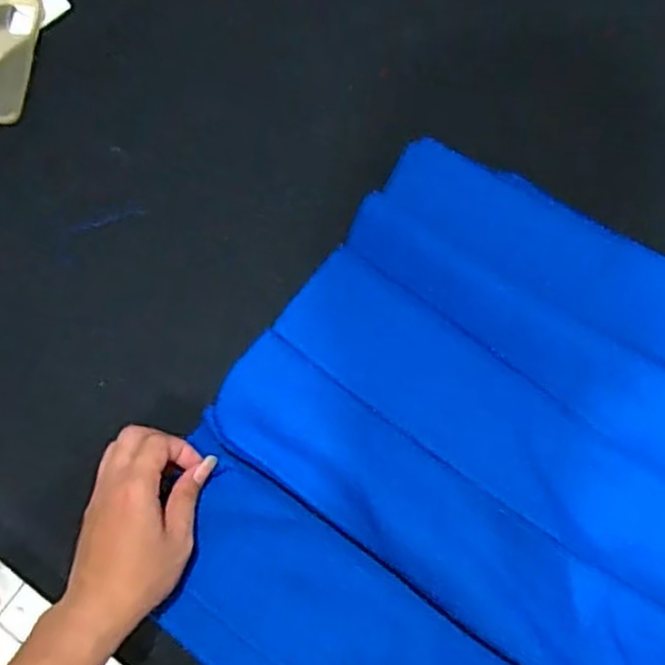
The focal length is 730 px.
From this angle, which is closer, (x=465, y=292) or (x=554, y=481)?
(x=554, y=481)

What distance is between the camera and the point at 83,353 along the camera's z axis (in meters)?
0.82

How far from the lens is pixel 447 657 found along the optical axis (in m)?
0.54

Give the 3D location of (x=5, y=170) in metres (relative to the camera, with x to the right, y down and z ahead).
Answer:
(-0.346, -0.172, 0.765)

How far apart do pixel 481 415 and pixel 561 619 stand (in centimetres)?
15.5

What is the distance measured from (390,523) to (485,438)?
100 millimetres

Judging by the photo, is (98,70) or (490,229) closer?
(490,229)

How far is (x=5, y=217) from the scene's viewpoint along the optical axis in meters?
0.77

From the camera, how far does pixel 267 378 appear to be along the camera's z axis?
0.59m

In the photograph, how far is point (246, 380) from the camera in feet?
1.95

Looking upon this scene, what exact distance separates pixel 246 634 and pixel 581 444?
0.29m

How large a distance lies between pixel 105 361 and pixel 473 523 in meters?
0.47

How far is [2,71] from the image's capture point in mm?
769

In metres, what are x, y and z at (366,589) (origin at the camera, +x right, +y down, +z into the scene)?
(0.026, 0.197, 0.563)

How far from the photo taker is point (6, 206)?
2.524 feet

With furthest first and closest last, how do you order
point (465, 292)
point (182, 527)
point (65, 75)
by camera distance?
point (65, 75)
point (465, 292)
point (182, 527)

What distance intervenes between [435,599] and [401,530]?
0.181 ft

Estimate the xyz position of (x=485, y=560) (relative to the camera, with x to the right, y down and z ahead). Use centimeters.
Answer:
(11.4, 17.0, 54.7)

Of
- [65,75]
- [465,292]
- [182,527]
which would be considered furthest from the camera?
[65,75]

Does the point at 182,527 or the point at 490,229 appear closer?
the point at 182,527

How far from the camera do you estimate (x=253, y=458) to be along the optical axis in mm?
583

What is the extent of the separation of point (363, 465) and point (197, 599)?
0.16 metres

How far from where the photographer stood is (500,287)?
0.61 m
